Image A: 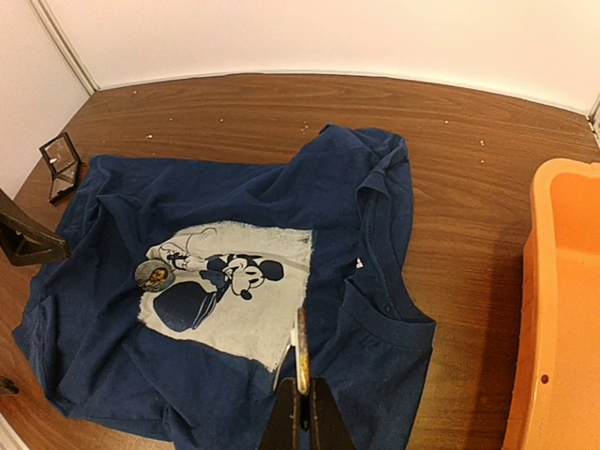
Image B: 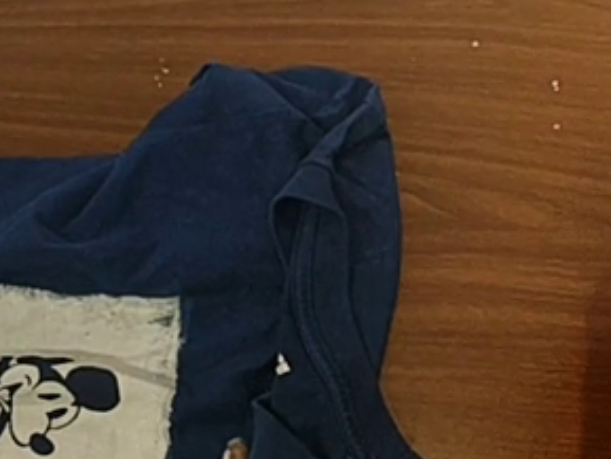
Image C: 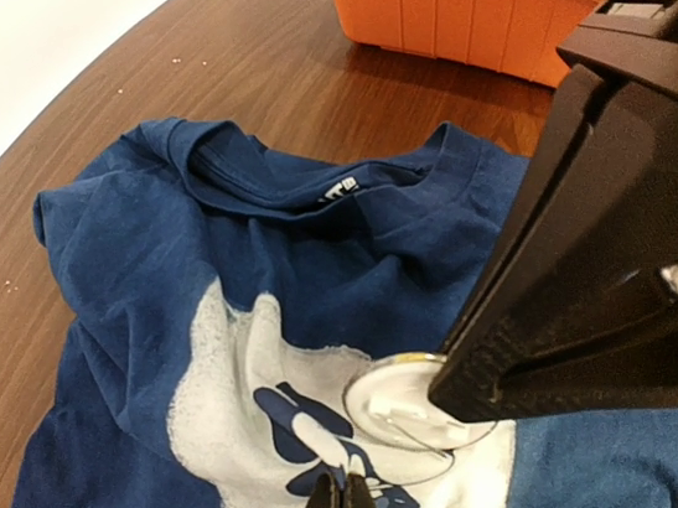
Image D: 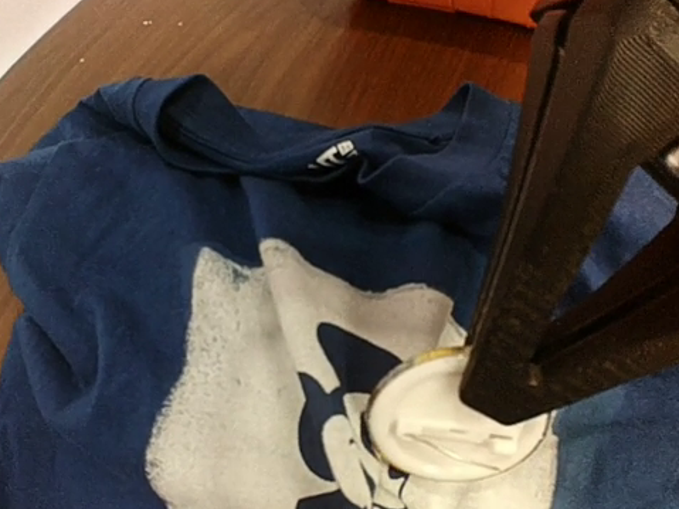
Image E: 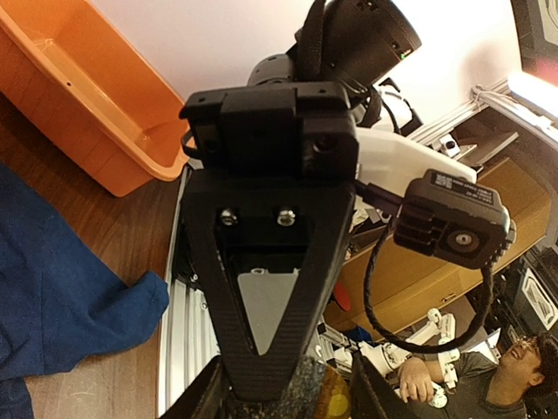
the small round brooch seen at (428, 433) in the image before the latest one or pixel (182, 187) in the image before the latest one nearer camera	The small round brooch seen at (428, 433) in the image before the latest one
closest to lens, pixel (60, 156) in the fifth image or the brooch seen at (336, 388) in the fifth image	The brooch seen at (336, 388) in the fifth image
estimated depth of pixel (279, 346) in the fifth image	85mm
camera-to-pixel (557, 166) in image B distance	384mm
